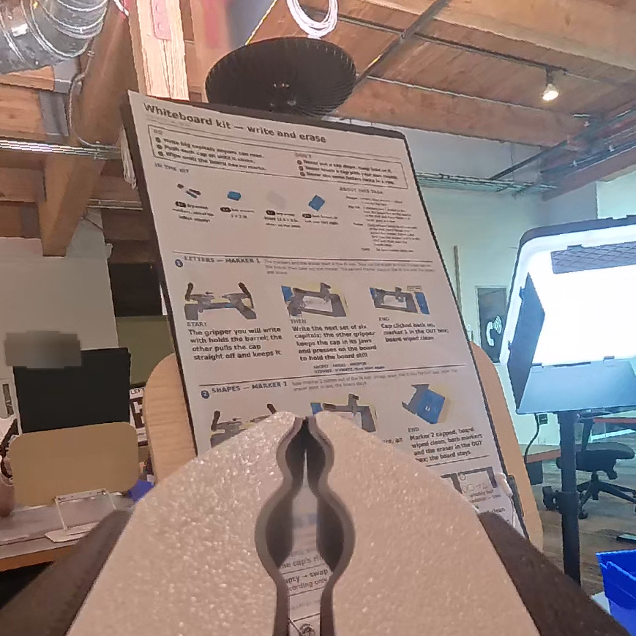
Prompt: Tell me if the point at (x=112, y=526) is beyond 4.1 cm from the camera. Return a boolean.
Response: true

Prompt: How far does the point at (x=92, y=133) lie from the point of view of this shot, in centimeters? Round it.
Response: about 422 cm

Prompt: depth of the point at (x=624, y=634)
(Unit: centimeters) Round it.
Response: about 7 cm

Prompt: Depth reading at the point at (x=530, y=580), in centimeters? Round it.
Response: about 8 cm

